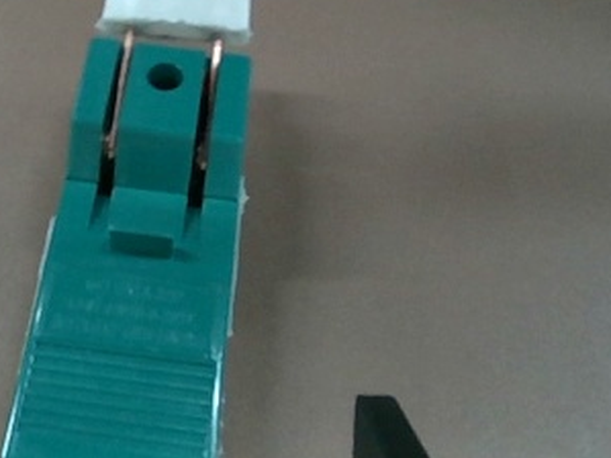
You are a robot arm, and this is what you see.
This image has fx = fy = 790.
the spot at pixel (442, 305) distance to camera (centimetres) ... 22
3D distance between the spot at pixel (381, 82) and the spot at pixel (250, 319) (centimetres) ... 9
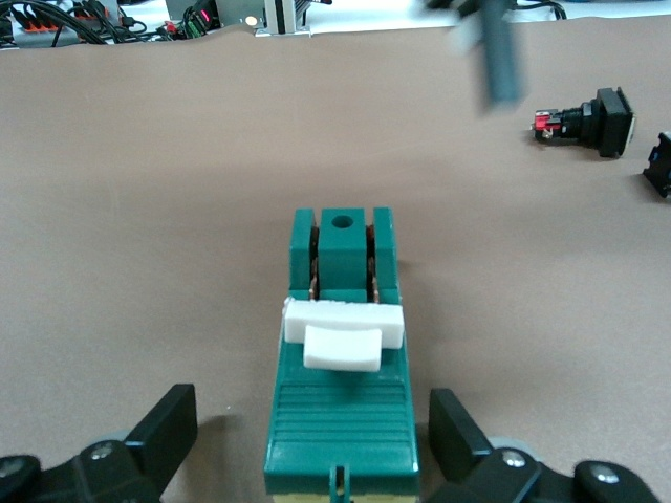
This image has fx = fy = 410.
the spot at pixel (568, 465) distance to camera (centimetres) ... 13
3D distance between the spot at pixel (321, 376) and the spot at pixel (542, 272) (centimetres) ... 13
